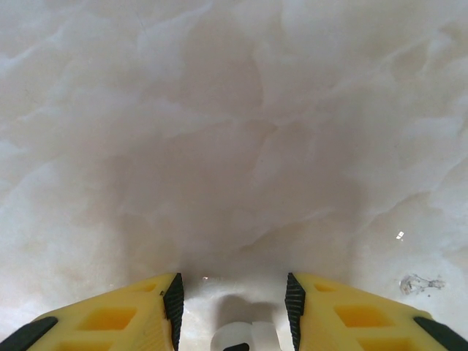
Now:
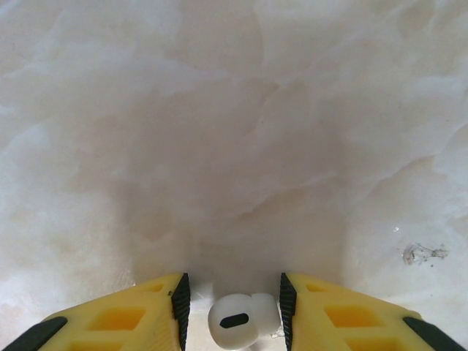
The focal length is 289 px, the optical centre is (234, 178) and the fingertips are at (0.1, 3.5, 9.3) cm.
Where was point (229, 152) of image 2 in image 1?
[230, 189]
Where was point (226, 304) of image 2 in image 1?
[228, 332]
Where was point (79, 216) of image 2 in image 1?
[87, 248]
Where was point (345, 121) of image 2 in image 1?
[343, 159]
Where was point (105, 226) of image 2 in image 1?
[112, 256]
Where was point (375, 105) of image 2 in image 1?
[371, 145]
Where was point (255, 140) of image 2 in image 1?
[255, 177]
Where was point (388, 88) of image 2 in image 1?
[384, 128]
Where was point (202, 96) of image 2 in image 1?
[203, 137]
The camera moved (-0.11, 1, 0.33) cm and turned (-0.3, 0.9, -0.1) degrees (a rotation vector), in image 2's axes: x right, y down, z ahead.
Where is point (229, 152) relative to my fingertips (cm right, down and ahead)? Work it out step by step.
In image 1: (230, 189)
Lens distortion: small
Without the rotation = (230, 189) rotated by (0.3, -0.9, 0.1) degrees = (225, 187)
Shift in y = 187 - 152 = 35 px
Pixels from centre = 187 - 178 = 9 px
Depth = (focal length * move down - pixels from centre * move ahead) / shift = (289 * 1 - 9 * 0.33) / 35 = (289 - 2.97) / 35 = 286.03 / 35 = 8.2 cm
Right of the camera = (x - centre x) * depth / focal length = (229 - 234) * 8.2 / 289 = -0.1 cm
Down from the camera = (y - centre y) * depth / focal length = (152 - 178) * 8.2 / 289 = -0.7 cm
Offset = (right, down, depth) - fingertips = (-0.1, -0.7, 8.2) - (0.1, 3.5, 9.3) = (-0.2, -4.2, -1.1) cm
Would the fingertips close on that exact spot? no
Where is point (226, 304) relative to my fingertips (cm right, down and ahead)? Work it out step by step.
In image 1: (228, 332)
Lens distortion: small
Without the rotation = (228, 332) rotated by (0.3, -0.9, 0.1) degrees = (223, 330)
Shift in y = 330 - 304 = 26 px
Pixels from centre = 330 - 178 = 152 px
Depth = (focal length * move down - pixels from centre * move ahead) / shift = (289 * 1 - 152 * 0.33) / 26 = (289 - 50.16) / 26 = 238.84 / 26 = 9.2 cm
Right of the camera = (x - centre x) * depth / focal length = (226 - 234) * 9.2 / 289 = -0.3 cm
Down from the camera = (y - centre y) * depth / focal length = (304 - 178) * 9.2 / 289 = 4.0 cm
Offset = (right, down, depth) - fingertips = (-0.3, 4.0, 9.2) - (0.1, 3.5, 9.3) = (-0.4, 0.5, -0.1) cm
Would the fingertips close on that exact spot? yes
